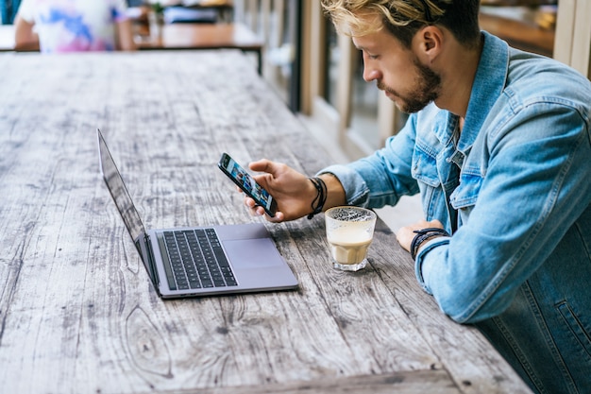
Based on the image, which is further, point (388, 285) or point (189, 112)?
point (189, 112)

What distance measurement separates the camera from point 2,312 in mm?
1213

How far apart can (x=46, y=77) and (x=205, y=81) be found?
2.14 ft

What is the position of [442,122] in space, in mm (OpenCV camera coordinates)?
(302, -153, 1545)

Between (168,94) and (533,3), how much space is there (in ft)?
4.69

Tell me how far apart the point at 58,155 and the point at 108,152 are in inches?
33.5

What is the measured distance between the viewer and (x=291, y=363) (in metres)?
1.06

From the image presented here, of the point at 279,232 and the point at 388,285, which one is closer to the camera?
the point at 388,285

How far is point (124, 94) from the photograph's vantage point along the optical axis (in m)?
2.81

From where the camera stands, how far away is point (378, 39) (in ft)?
4.37

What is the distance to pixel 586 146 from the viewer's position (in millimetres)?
1198

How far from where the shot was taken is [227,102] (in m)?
2.71

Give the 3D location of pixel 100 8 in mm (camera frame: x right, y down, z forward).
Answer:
(-988, -952, 3812)

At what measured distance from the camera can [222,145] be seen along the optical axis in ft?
7.26

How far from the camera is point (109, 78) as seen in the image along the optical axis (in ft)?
10.1

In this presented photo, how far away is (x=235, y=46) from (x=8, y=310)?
3323 mm

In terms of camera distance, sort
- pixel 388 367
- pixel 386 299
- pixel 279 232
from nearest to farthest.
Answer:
pixel 388 367
pixel 386 299
pixel 279 232

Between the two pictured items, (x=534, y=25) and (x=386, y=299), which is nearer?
(x=386, y=299)

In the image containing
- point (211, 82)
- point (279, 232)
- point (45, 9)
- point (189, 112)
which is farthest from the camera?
point (45, 9)

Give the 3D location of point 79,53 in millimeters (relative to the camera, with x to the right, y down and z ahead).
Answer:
(-1043, -694, 3637)

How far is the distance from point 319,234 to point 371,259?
17 cm

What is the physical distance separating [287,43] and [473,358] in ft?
17.4

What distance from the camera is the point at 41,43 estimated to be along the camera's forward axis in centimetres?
385
